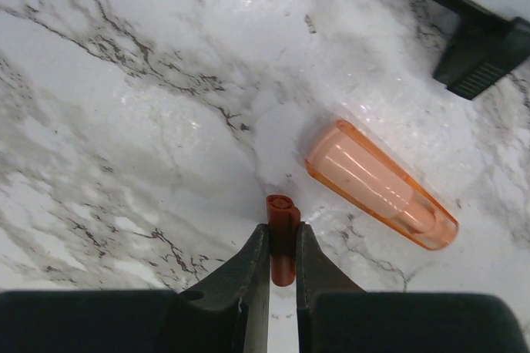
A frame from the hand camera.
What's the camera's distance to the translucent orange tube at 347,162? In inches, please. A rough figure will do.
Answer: Around 5 inches.
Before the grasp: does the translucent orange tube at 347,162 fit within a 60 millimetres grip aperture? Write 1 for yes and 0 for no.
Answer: 1
